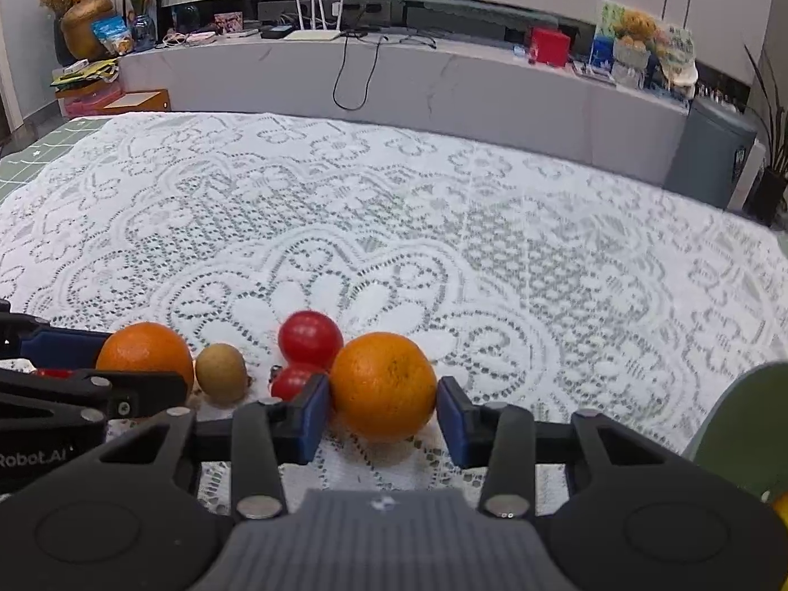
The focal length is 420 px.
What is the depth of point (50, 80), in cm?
173.4
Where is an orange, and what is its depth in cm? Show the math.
Pixel: (383, 379)
Edge pixels: (382, 333), (382, 441)
Span in the image = 441 − 333 = 108 px
Physical span ≈ 3.8 cm
Depth = focal length × physical span ÷ span in the image = 420 × 3.8 ÷ 108 = 14.8 cm
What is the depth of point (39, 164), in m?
0.403
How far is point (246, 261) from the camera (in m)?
0.267
